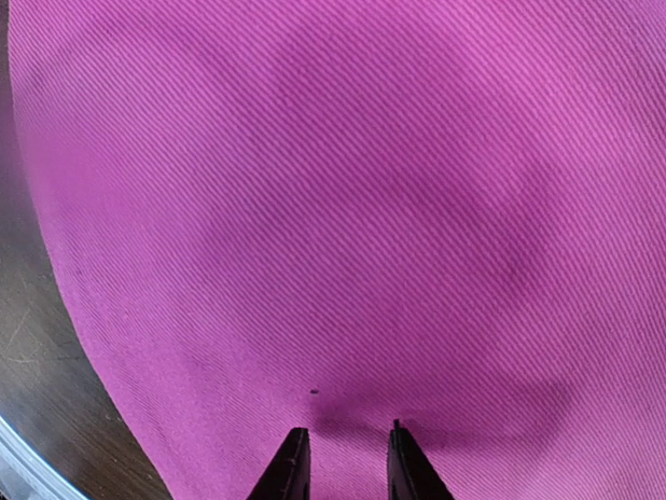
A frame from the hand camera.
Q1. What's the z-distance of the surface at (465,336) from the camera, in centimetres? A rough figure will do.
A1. 8 cm

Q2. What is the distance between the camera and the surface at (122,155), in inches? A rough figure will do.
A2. 3 in

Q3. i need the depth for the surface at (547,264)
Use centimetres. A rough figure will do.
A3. 7 cm

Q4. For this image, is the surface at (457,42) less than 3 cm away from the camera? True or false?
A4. False

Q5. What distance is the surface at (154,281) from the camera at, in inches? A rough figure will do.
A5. 4 in

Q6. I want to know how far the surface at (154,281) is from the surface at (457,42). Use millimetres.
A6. 97 mm

